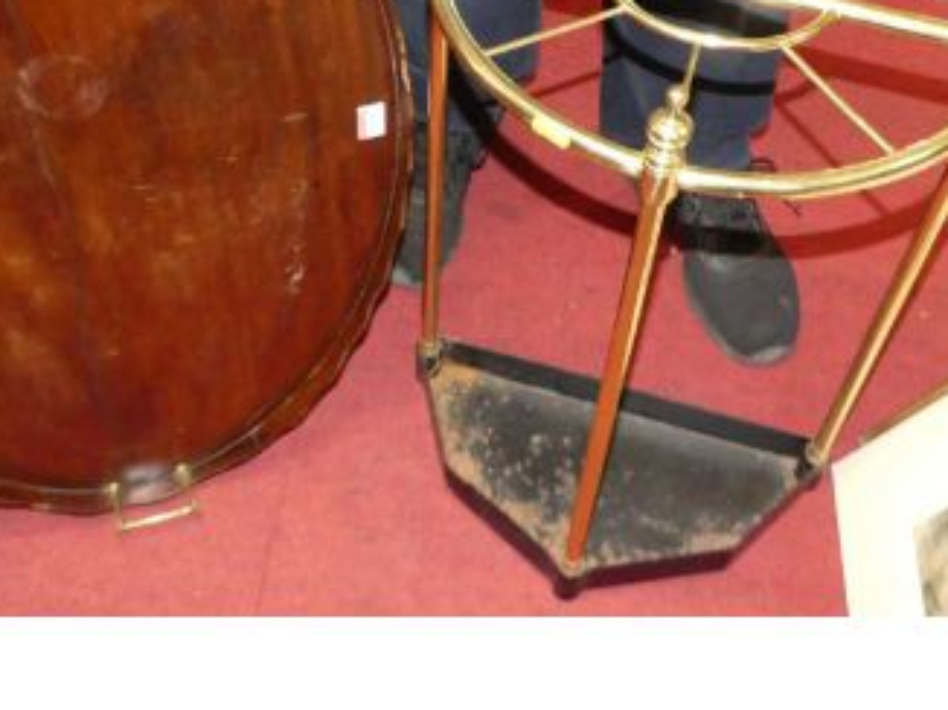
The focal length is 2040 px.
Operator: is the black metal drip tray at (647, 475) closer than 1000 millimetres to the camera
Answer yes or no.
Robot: no
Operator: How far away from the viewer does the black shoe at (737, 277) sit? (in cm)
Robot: approx. 222.7 centimetres
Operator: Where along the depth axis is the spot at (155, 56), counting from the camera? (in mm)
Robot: approx. 1821 millimetres
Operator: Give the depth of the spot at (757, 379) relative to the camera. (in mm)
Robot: approx. 2191 millimetres
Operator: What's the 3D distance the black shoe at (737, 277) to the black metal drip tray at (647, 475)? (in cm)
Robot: approx. 29.0 centimetres
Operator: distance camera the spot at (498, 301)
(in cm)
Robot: approx. 227.4 centimetres
